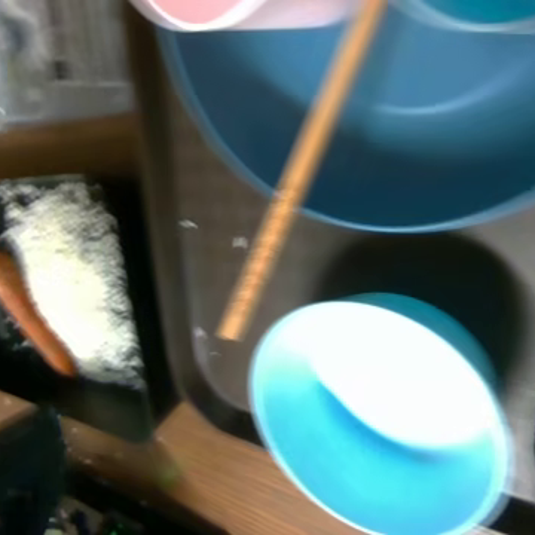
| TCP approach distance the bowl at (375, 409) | 13.6 centimetres |
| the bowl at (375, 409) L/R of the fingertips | Right |
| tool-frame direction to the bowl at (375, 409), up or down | Down |
